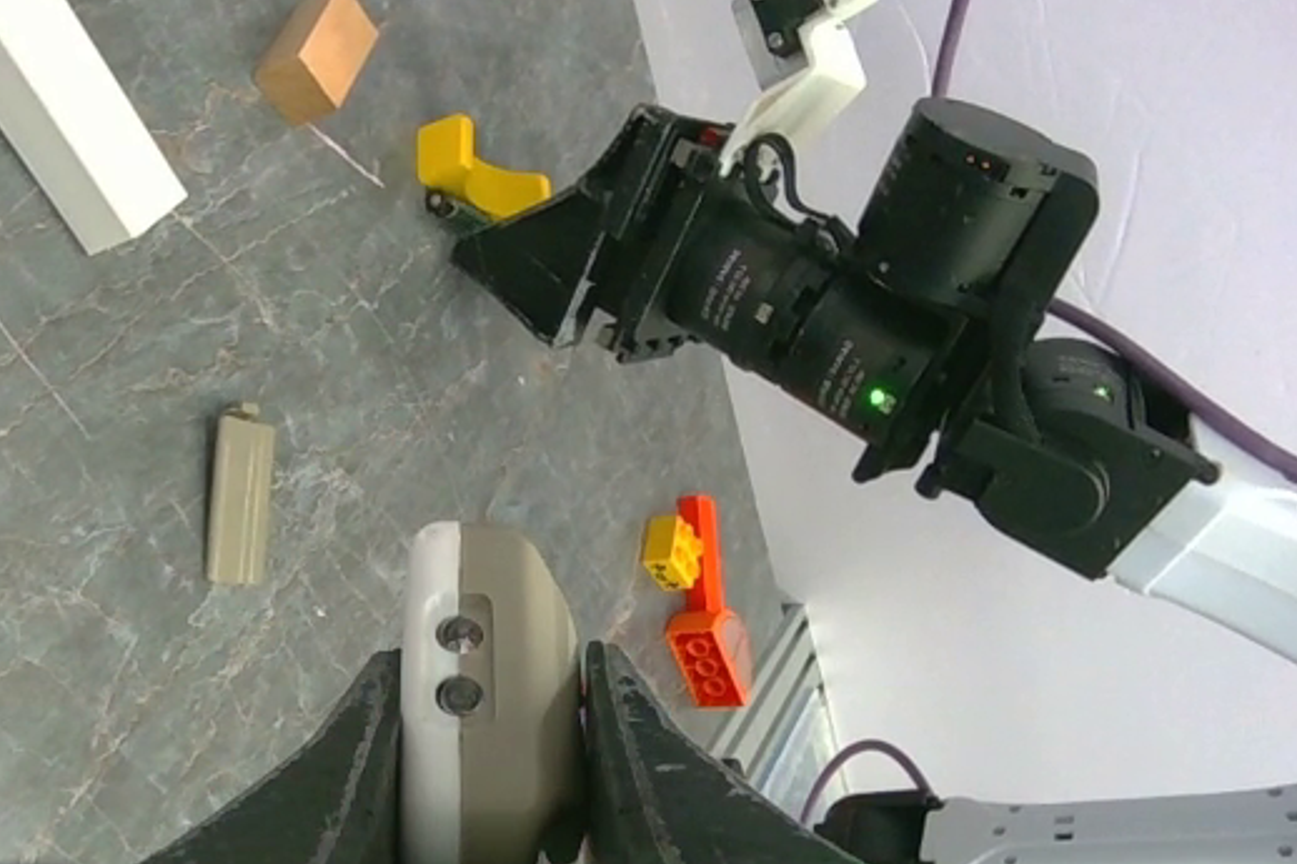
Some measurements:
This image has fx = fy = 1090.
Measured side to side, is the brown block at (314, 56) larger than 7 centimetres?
No.
